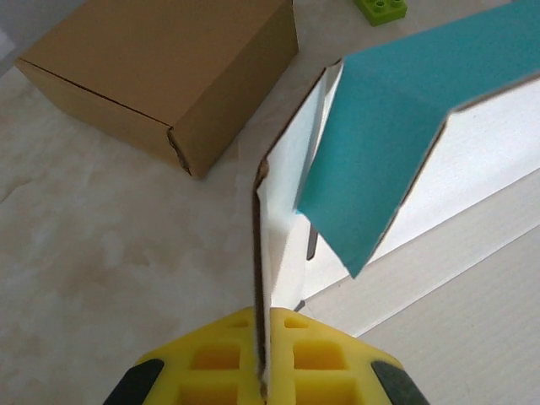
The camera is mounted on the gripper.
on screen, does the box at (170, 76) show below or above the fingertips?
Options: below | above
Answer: above
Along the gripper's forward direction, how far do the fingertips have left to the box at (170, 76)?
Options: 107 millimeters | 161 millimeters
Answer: 161 millimeters
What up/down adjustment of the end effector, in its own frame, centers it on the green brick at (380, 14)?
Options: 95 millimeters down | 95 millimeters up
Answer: 95 millimeters up
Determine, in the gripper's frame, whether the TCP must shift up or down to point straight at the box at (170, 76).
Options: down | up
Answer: up
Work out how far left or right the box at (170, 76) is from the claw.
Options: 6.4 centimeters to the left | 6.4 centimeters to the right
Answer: 6.4 centimeters to the left
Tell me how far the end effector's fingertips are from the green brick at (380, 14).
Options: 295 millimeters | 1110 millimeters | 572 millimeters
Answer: 295 millimeters
